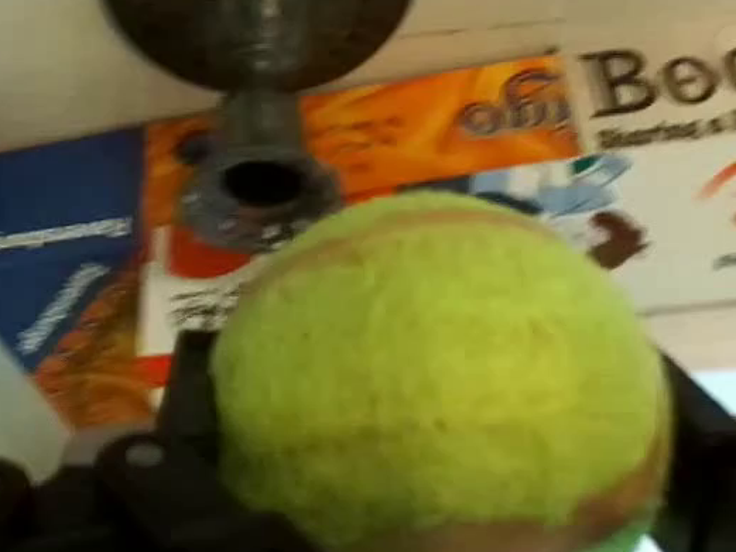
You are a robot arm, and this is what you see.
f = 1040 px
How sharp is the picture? The picture is somewhat blurry, and much of the printed text is hard to read.
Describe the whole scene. A fuzzy yellow-green ball fills much of the foreground, with dark gripper parts on either side of it. Behind it is a pale surface covered with colorful printed graphics in orange, blue, red and white. A dark metallic fixture with a round base and an open end is near the top.
How far into the scene is pixel (37, 156), counting from the camera? Reply in plain English. Depth: 34.9 cm.
What is the distance between the camera and pixel (139, 477)? Reply in plain English. Around 11.5 cm.
Need depth of pixel (567, 86) from the camera. Reply in plain English. It's about 32.8 cm away.
Tell me how far into the scene the fuzzy yellow-green tennis ball seen at (442, 384) sits, measured from the camera. Reply in plain English. Its depth is about 13.0 cm.
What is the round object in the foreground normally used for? It is normally hit back and forth with rackets in a game of tennis.
